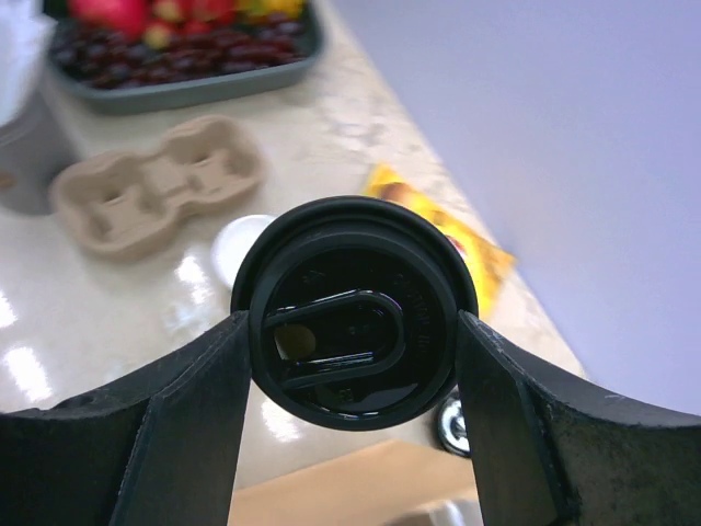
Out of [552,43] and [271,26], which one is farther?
[271,26]

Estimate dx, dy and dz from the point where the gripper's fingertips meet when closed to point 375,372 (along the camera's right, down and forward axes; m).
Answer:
(0.007, 0.015, -0.009)

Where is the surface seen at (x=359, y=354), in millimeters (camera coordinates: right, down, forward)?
(0, 28, 144)

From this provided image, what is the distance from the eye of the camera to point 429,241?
0.475ft

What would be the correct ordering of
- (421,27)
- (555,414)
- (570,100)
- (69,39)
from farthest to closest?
(421,27) → (69,39) → (570,100) → (555,414)

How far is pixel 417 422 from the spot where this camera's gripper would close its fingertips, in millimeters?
429

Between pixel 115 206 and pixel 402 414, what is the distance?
0.45 metres

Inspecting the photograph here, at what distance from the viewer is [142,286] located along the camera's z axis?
0.49 meters

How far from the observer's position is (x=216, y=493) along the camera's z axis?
78 millimetres

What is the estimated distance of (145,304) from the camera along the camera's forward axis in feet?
1.58

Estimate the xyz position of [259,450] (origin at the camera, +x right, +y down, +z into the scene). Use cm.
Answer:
(-2.6, 4.7, 11.1)

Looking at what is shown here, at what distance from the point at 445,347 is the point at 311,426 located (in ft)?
1.38

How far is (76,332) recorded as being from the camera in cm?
45.3

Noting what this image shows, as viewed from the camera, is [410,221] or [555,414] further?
[410,221]

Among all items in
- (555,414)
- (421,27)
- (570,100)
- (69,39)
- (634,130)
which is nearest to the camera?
(555,414)

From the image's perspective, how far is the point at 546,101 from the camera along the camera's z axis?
0.49 meters

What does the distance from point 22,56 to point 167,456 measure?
0.38m

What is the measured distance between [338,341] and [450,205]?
537 millimetres

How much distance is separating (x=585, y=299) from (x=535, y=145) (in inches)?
8.60

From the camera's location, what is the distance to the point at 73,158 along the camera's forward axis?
1.490 feet

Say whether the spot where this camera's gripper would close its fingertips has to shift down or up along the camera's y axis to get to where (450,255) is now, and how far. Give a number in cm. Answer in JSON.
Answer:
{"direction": "up", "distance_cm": 2.2}

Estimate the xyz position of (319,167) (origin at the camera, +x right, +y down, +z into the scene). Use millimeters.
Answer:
(-56, -143, 600)

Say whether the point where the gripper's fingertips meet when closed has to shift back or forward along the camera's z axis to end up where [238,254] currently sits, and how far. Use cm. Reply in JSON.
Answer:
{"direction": "forward", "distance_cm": 30.0}

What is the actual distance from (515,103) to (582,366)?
39.0 centimetres

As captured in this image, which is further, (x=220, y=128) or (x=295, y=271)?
(x=220, y=128)

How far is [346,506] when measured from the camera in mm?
335

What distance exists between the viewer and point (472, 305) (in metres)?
0.14
